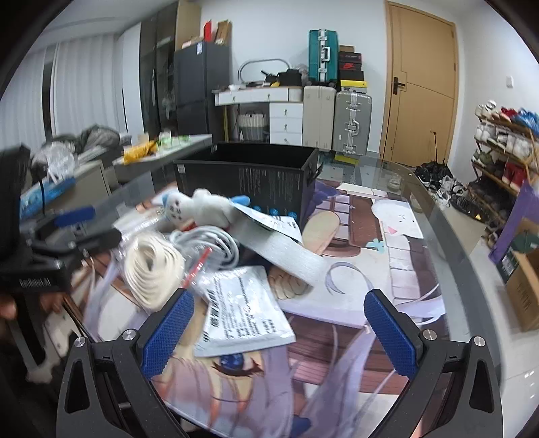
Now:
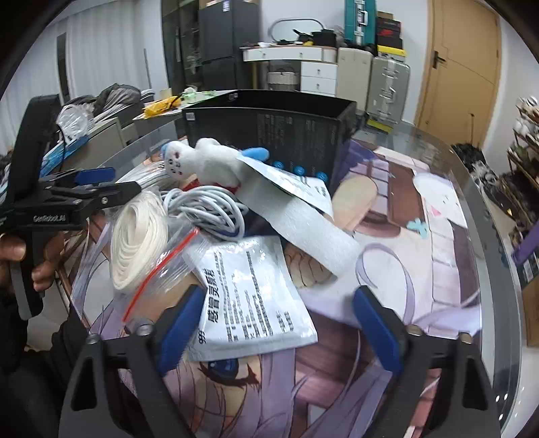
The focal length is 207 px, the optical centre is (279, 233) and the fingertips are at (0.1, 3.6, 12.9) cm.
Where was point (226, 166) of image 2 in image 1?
[220, 211]
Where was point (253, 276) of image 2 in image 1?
[244, 294]
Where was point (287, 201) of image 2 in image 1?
[268, 234]
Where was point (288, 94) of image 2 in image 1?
[260, 147]
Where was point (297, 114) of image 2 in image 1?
[270, 167]
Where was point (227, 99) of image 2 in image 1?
[209, 152]
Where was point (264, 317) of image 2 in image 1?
[253, 323]
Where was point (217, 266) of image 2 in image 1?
[216, 288]
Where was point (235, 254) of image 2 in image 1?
[230, 279]
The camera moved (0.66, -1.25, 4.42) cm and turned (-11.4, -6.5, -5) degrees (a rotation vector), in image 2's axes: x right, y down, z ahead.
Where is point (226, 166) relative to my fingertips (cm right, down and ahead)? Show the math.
In image 1: (220, 211)
Lens distortion: small
Without the rotation = (220, 211) rotated by (11.4, 6.5, 5) degrees = (247, 165)
Disparity in x = 247 - 226 = 21 px
Pixels from centre = 247 - 279 = -32 px
Depth = (focal length * move right - pixels from centre * move ahead) / disparity = (207 * 0.66 - (-32) * 4.42) / 21 = (136.62 - (-141.44)) / 21 = 278.06 / 21 = 13.2 cm
Right of the camera ~ -3.6 cm
Down from the camera ~ -4.6 cm
From the fingertips = (right, down, depth) - fingertips = (-3.6, -4.6, 13.2) - (0.1, 3.6, 12.9) = (-3.7, -8.2, 0.3) cm
If I closed now, would that point be between the fingertips? no
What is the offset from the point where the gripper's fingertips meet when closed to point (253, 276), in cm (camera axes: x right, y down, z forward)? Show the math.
In image 1: (244, 294)
Lens distortion: small
Without the rotation = (244, 294) rotated by (11.4, 6.5, 5) degrees = (265, 249)
Disparity in y = 249 - 276 = -27 px
Pixels from centre = 249 - 233 = 16 px
Depth = (focal length * move down - pixels from centre * move ahead) / disparity = (207 * (-1.25) - 16 * 4.42) / (-27) = (-258.75 - 70.72) / (-27) = -329.47 / (-27) = 12.2 cm
Right of the camera = (x - centre x) * depth / focal length = (253 - 279) * 12.2 / 207 = -1.5 cm
Down from the camera = (y - centre y) * depth / focal length = (276 - 233) * 12.2 / 207 = 2.5 cm
From the fingertips = (right, down, depth) - fingertips = (-1.5, 2.5, 12.2) - (0.1, 3.6, 12.9) = (-1.6, -1.1, -0.7) cm
If I closed now, would that point be between the fingertips? maybe
